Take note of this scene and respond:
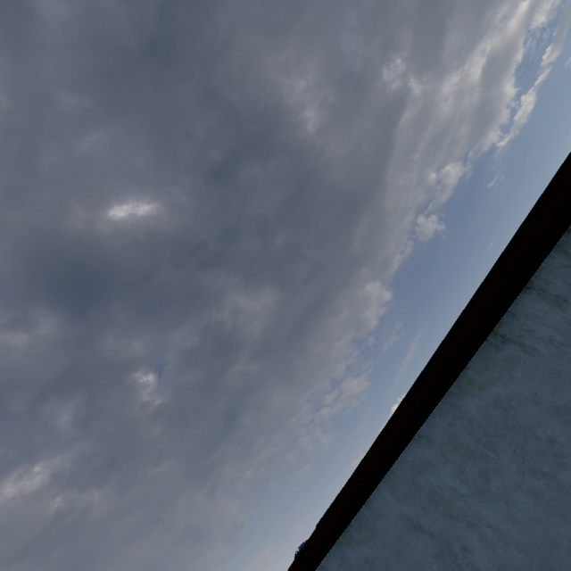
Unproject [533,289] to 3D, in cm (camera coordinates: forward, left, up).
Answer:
(233, -202, -3)

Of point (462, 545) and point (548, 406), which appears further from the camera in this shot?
point (462, 545)

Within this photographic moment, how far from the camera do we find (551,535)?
87.4 inches

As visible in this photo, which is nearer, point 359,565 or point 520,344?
point 520,344

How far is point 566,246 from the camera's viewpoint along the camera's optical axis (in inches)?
86.6

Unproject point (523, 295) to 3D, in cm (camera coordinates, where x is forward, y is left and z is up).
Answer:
(237, -198, -9)

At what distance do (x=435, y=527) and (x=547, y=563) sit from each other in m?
0.84

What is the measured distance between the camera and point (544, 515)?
2.25 metres

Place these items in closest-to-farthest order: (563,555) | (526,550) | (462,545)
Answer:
(563,555)
(526,550)
(462,545)

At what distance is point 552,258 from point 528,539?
7.48ft

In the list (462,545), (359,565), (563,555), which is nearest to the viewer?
(563,555)

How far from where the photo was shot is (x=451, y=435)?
2.73 meters

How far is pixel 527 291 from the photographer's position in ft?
7.72

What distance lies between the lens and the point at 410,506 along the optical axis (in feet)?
9.79

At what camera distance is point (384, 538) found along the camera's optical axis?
3.18 meters

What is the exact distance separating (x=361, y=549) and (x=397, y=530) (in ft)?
2.10

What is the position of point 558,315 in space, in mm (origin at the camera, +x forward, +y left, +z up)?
(2223, -2122, -233)

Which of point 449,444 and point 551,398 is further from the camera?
point 449,444

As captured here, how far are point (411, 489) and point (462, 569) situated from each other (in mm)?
684

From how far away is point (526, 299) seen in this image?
236 cm

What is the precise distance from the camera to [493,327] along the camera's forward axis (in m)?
2.48

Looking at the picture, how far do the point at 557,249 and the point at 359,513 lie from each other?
11.4 ft

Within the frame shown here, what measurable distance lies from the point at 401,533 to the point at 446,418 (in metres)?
1.41
